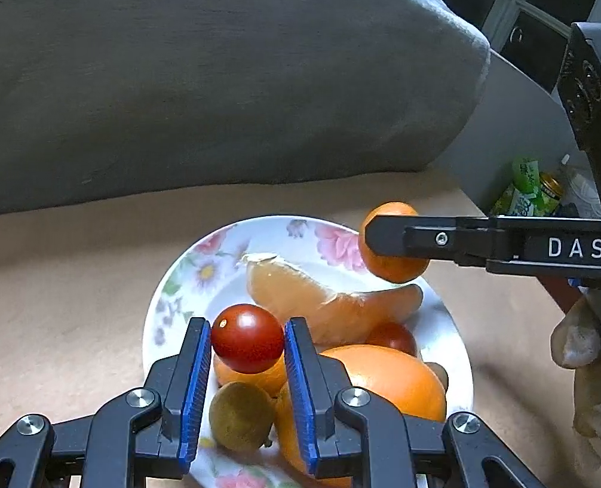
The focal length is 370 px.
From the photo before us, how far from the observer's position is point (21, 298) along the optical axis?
153 millimetres

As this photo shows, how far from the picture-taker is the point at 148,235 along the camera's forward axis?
21.8 cm

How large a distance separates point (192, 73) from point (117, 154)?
0.069 meters

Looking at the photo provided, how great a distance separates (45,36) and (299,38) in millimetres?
151

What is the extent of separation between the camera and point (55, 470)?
0.056 metres

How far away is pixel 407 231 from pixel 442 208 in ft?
0.792

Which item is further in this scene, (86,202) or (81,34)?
(86,202)

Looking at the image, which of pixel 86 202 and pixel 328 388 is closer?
pixel 328 388

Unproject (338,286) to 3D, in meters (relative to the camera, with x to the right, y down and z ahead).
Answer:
(0.024, 0.026, 0.229)

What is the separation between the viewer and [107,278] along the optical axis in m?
0.186

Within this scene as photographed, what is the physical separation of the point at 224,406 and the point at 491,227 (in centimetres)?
12.0

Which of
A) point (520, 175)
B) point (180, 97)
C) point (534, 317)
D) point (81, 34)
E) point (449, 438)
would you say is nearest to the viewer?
point (449, 438)

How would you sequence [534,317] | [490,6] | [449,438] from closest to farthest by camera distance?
[449,438]
[534,317]
[490,6]

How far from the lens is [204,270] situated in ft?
0.612

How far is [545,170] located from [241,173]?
0.851m

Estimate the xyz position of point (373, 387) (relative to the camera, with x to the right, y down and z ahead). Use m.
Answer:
(0.029, 0.054, 0.130)

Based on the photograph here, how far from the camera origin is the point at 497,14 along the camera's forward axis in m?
1.404

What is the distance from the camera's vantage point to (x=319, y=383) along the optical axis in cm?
8.7

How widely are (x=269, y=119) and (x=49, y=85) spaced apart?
151 mm

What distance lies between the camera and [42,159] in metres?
0.174

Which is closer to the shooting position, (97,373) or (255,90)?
(97,373)

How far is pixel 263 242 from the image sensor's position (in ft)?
0.708

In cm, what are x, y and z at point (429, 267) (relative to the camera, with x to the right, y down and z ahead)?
(10.9, 2.0, 29.8)
